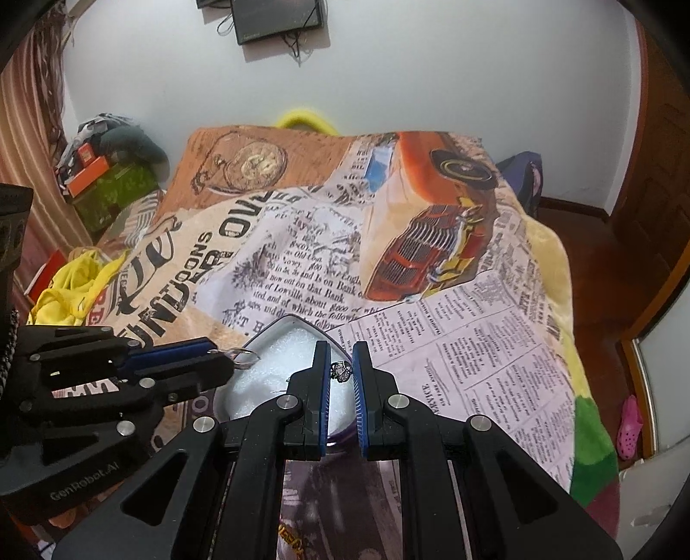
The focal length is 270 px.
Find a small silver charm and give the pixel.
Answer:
(340, 370)

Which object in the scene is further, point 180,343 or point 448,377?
point 448,377

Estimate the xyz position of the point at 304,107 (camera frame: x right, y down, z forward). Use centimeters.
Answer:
(-15.4, -86.5, 107.7)

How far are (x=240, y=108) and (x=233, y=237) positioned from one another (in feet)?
4.034

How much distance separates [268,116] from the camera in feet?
3.680

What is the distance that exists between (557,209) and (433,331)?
1.820 meters

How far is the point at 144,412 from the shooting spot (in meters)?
0.071

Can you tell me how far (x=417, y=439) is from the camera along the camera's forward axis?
6.1 centimetres

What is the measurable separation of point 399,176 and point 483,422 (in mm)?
475

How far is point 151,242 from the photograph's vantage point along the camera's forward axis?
29.7 cm

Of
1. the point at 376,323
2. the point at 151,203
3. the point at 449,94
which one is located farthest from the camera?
the point at 449,94

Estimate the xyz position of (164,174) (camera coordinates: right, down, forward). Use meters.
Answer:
(-1.128, -0.731, 1.370)

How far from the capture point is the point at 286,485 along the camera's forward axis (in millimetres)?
129

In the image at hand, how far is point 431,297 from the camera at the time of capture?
0.221 metres

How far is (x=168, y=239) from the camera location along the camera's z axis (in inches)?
11.80

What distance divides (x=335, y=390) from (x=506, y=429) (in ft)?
0.400

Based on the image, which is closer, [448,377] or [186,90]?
[448,377]

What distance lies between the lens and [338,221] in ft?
0.932
